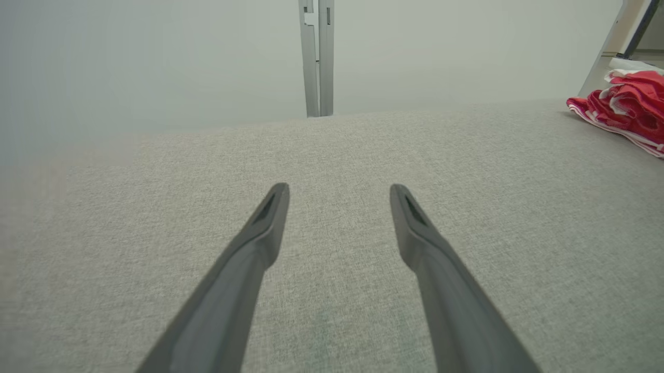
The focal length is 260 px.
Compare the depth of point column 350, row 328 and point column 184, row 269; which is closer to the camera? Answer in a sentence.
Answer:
Measured from the camera, the closer of point column 350, row 328 and point column 184, row 269 is point column 350, row 328.
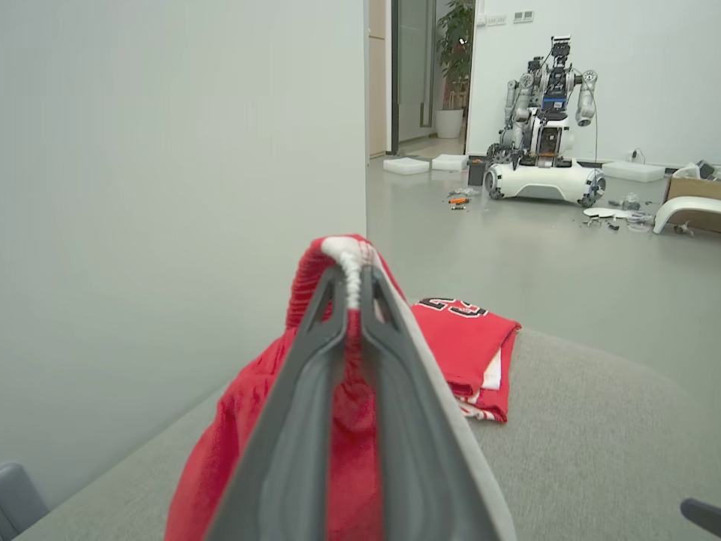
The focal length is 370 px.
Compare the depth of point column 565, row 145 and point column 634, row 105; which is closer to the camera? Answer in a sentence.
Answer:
Measured from the camera, the closer of point column 565, row 145 and point column 634, row 105 is point column 565, row 145.
